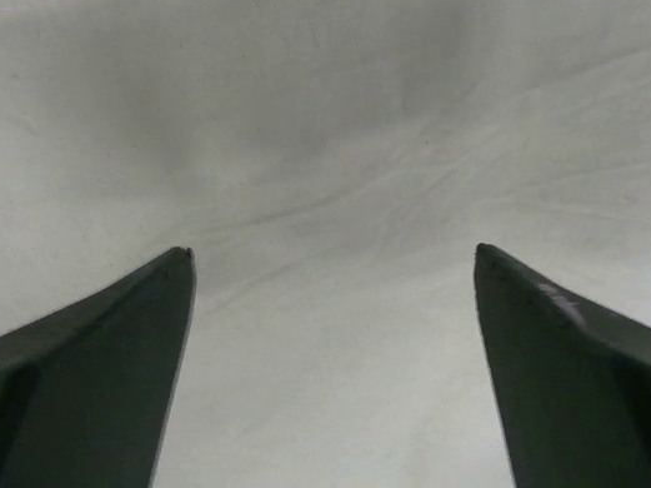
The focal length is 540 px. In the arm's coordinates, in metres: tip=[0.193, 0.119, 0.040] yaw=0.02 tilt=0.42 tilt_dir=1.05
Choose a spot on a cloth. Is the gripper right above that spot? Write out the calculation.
Cloth: at (339, 84)
Going straight down, the gripper lands at: (307, 191)
Error right in the image ≈ 0.010 m
Error up in the image ≈ 0.037 m
Image right, in the arm's axes = (cos(yaw), sin(yaw)) = (cos(0.02), sin(0.02)) = (1.000, 0.020)
Image up, in the arm's axes = (-sin(yaw), cos(yaw)) = (-0.020, 1.000)
Move = error right * image right + error up * image up = 0.010 * (1.000, 0.020) + 0.037 * (-0.020, 1.000) = (0.009, 0.037) m
Goal = tip + move = (0.193, 0.119) + (0.009, 0.037) = (0.202, 0.156) m
Distance to move = sqrt(0.009^2 + 0.037^2) = 0.038 m
Lined up (within 0.02 m)? 0.038 >= 0.02, so no
